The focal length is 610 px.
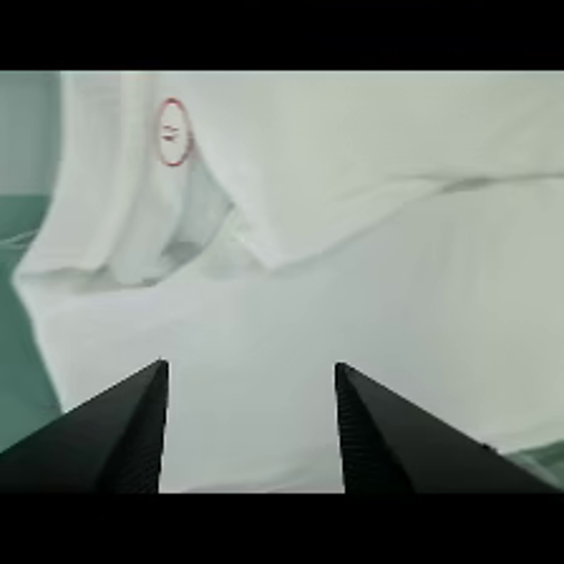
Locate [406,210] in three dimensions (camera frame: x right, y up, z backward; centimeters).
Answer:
(7.8, 4.5, -33.0)

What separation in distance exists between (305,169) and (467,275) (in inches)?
6.23

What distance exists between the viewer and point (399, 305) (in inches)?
14.64

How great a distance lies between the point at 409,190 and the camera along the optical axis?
322 mm

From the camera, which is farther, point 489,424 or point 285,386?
point 489,424

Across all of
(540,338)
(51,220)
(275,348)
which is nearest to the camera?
(51,220)

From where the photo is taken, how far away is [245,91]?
0.245 metres

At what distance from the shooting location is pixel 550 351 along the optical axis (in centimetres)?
48.8

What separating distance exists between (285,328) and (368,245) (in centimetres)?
6.5

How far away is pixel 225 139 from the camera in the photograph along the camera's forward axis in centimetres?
25.3

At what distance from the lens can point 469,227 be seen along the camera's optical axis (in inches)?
14.27

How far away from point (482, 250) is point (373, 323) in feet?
0.275

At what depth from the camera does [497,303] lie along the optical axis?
41.8cm

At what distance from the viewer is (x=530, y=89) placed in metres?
0.321

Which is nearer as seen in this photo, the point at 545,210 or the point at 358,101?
the point at 358,101

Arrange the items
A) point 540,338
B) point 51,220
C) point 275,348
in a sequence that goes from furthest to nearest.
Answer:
point 540,338 > point 275,348 > point 51,220

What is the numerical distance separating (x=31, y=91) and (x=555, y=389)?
19.07 inches

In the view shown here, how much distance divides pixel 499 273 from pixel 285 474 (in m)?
0.196

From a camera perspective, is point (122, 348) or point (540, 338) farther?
point (540, 338)

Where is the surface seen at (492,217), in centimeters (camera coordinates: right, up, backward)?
(13.9, 4.5, -36.7)

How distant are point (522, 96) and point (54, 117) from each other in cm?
24.1

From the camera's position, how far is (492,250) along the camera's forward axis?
38.4 centimetres

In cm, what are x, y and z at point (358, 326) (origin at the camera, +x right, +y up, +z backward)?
(5.8, -2.1, -36.4)
